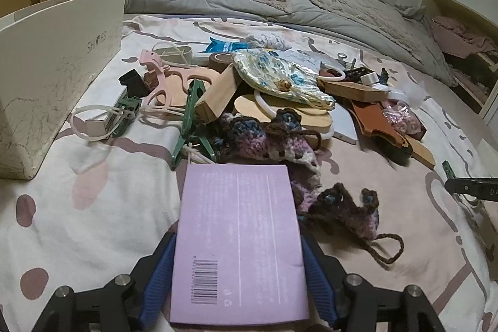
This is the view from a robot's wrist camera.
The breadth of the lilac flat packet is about 63 mm.
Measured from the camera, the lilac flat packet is 119 mm away.
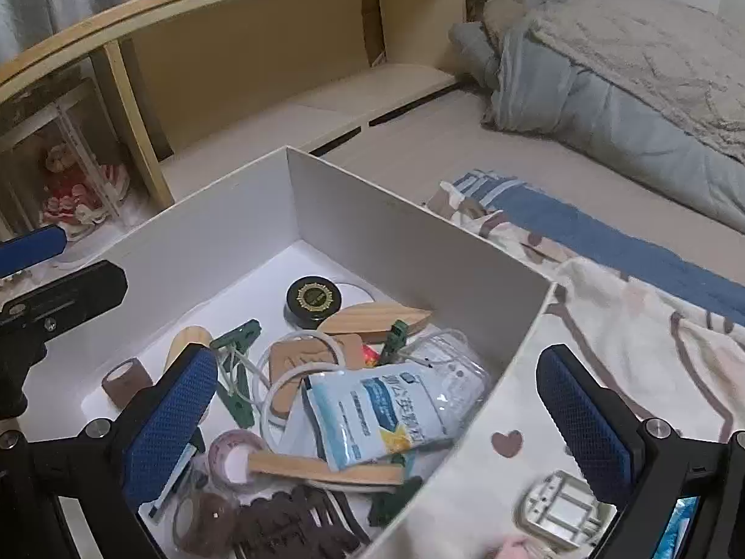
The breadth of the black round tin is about 49 mm.
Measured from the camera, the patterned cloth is 276 mm away.
